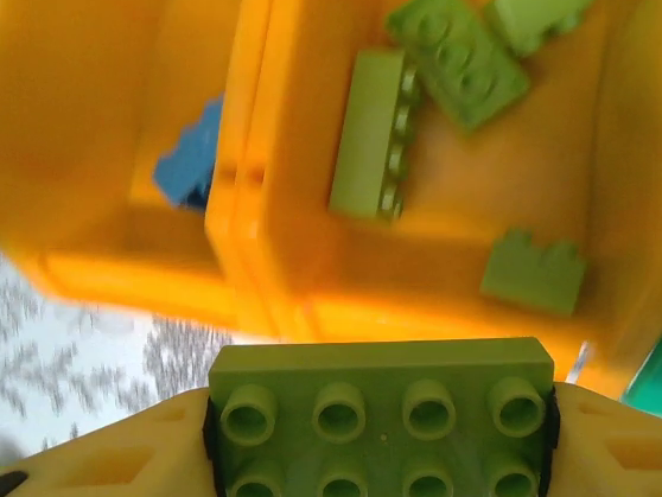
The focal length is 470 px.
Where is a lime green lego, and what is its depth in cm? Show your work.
Pixel: (471, 75)
Opposite edges: (423, 81), (488, 29)
Span in the image = √((488 - 423)² + (81 - 29)²) = 83 px
Actual span ≈ 3.3 cm
Distance = focal length · actual span / span in the image = 470 · 3.3 / 83 = 18.7 cm
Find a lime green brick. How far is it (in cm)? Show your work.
Pixel: (532, 276)
Opposite edges: (489, 259), (580, 283)
Span in the image = √((580 - 489)² + (283 - 259)²) = 94 px
Actual span ≈ 3.1 cm
Distance = focal length · actual span / span in the image = 470 · 3.1 / 94 = 15.5 cm
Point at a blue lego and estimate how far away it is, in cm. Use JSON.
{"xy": [182, 172], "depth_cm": 19.5}
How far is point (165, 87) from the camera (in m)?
0.241
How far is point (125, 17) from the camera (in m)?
0.225
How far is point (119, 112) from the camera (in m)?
0.229
